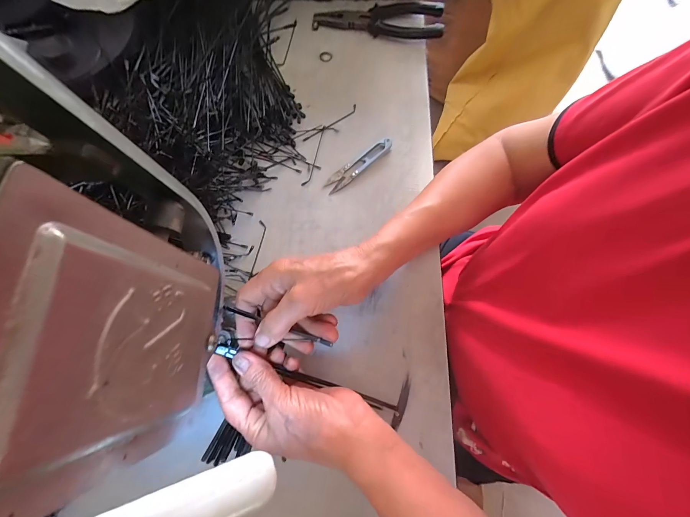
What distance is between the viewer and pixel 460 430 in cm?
35.4

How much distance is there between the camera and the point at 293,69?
0.404m

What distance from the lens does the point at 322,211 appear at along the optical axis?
352mm

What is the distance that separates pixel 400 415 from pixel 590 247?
0.216m

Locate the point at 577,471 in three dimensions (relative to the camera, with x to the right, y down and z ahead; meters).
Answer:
(0.142, 0.130, 0.179)

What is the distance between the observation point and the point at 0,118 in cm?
36.8

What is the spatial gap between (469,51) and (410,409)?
46.75 inches

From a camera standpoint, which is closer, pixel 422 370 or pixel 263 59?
pixel 422 370

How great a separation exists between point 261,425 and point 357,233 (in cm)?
21.8

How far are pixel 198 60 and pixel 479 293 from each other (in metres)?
0.420

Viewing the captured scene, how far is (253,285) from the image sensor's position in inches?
9.84

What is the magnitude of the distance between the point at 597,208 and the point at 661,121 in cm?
5.7

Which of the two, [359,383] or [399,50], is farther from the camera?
[399,50]

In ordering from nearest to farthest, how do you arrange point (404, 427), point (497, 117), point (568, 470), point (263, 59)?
point (568, 470)
point (404, 427)
point (263, 59)
point (497, 117)

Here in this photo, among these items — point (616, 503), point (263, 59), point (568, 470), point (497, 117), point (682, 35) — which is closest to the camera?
point (616, 503)

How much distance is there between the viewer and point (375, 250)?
248 mm

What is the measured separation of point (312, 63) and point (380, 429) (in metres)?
0.453

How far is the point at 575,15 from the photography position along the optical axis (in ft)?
2.410

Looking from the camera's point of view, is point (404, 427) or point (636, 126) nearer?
point (636, 126)

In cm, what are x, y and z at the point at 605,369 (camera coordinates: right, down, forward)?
(15.9, 6.8, 17.9)

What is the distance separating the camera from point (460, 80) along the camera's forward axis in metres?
1.011

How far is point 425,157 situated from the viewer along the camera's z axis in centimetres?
37.5

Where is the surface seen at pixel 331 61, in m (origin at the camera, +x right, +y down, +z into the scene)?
(-0.019, -0.278, 0.413)
